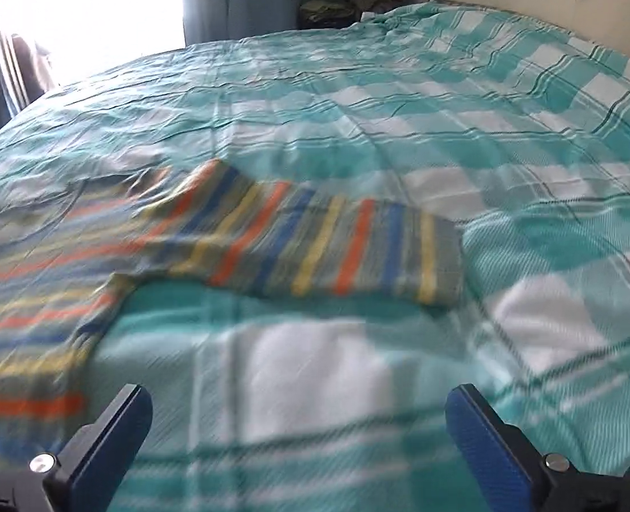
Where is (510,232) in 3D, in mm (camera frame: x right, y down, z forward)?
(164, -23, 263)

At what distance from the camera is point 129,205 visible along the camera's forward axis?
0.996 feet

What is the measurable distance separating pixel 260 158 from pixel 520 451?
13.85 inches

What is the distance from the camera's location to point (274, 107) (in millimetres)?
525

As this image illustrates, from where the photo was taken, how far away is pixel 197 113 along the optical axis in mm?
518

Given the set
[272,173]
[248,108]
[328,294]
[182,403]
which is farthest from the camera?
[248,108]

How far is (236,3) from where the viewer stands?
5.591ft

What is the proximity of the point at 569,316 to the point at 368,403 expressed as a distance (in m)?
0.15

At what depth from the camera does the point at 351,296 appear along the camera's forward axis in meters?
0.22

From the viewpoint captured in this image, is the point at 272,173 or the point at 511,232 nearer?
the point at 511,232

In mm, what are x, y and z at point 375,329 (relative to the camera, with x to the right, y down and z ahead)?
(34, 40, 190)

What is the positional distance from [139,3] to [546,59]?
2528 mm

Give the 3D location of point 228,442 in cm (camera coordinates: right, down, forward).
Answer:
(-3.7, 8.1, 13.5)

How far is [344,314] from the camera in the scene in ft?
0.69

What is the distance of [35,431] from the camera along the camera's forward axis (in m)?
0.13

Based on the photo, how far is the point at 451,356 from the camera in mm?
174

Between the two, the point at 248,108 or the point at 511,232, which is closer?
the point at 511,232

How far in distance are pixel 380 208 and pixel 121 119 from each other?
518 millimetres

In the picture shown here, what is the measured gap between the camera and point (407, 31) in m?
0.99

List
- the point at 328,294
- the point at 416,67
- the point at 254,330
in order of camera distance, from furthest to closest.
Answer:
1. the point at 416,67
2. the point at 328,294
3. the point at 254,330

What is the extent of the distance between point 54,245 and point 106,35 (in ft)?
9.29

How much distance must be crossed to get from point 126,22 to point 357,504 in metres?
2.94
